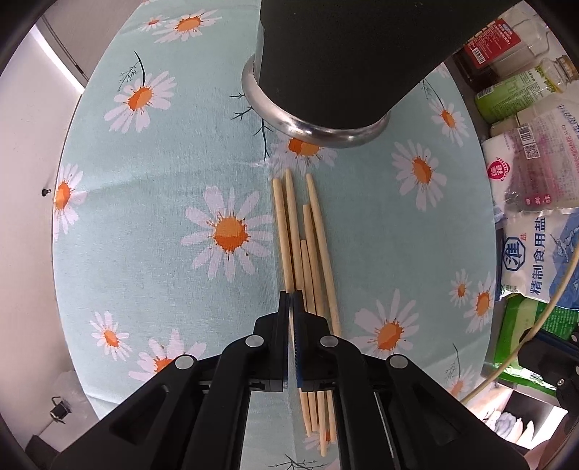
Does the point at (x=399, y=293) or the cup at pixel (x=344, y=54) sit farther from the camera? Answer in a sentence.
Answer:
Comparing the cup at pixel (x=344, y=54) and the point at (x=399, y=293), the more distant object is the point at (x=399, y=293).
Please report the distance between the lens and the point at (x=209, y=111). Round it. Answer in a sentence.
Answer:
The range from the camera to the point at (x=209, y=111) is 13 centimetres.
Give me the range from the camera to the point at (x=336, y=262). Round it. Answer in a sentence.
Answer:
From the lens, the point at (x=336, y=262) is about 14 centimetres away.
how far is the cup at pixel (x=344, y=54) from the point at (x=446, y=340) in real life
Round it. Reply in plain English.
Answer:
Straight-line distance, the point at (x=446, y=340) to the cup at pixel (x=344, y=54): 23 centimetres.
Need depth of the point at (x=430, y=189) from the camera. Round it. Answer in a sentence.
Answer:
Relative to the camera, the point at (x=430, y=189) sits at a depth of 16 centimetres.
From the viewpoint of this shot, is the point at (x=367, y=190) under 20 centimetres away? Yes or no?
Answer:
yes
